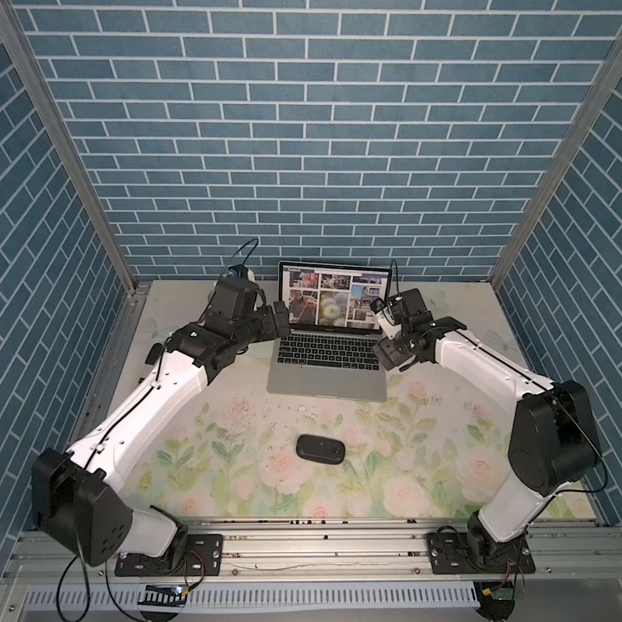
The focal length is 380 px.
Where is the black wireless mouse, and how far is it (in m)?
(311, 447), 0.872 m
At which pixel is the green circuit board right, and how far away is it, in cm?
(498, 591), 72.5 cm
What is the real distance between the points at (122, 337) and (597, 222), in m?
1.254
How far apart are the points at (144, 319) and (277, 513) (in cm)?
67.8
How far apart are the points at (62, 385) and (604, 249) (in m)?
1.264
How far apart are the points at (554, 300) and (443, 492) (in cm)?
56.9
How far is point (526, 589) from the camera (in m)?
0.704
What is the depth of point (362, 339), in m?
1.082
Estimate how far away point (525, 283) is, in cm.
112.0
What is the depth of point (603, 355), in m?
0.823
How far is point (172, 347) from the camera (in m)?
0.537
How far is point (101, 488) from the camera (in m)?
0.395
